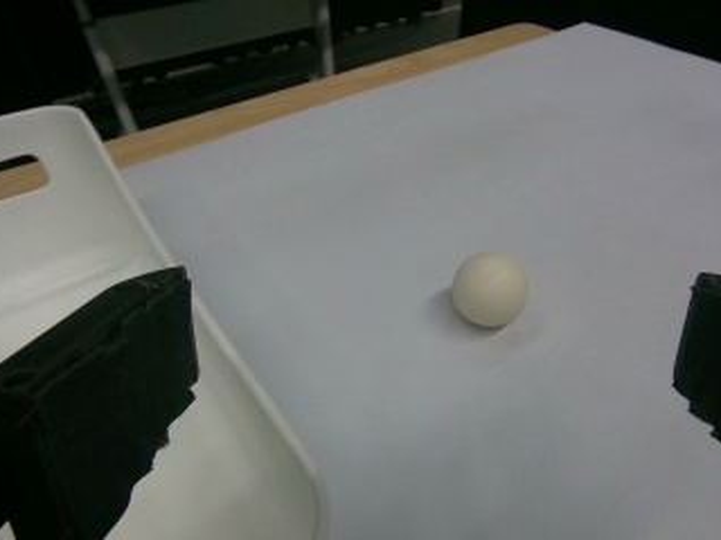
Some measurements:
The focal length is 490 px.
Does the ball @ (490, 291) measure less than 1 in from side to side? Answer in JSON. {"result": false}
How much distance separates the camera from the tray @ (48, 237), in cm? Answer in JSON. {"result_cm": 28.4}
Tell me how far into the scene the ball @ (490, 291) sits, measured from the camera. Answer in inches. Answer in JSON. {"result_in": 9.8}
